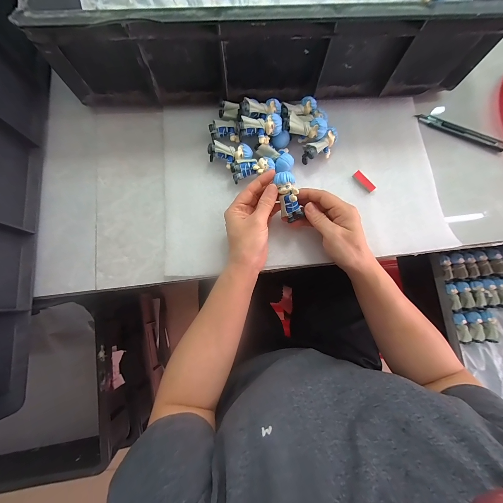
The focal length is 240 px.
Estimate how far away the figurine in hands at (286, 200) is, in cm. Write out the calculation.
Opposite edges: (282, 171), (293, 221)
Physical size ≈ 6.5 cm
Apparent size = sqrt((293 - 282)^2 + (221 - 171)^2) = 51 px
Depth = focal length * physical size / apparent size = 240 * 6.5 / 51 = 30.6 cm
